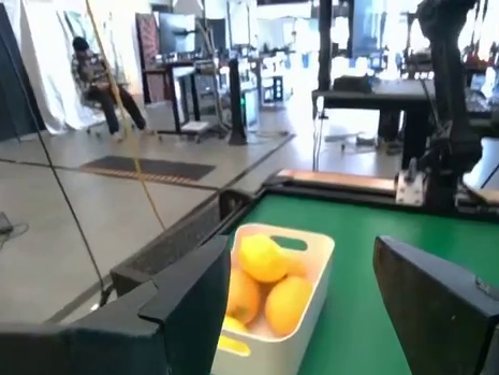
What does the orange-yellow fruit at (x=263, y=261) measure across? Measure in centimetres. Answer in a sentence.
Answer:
A grasp on the orange-yellow fruit at (x=263, y=261) requires a jaw opening of about 6.6 centimetres.
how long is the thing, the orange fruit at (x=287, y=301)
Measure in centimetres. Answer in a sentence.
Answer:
The maximum extent of the orange fruit at (x=287, y=301) is roughly 6.7 centimetres.
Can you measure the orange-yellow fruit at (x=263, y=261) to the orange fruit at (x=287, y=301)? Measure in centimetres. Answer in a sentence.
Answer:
The segment joining the orange-yellow fruit at (x=263, y=261) and the orange fruit at (x=287, y=301) has a length of 5.3 centimetres.
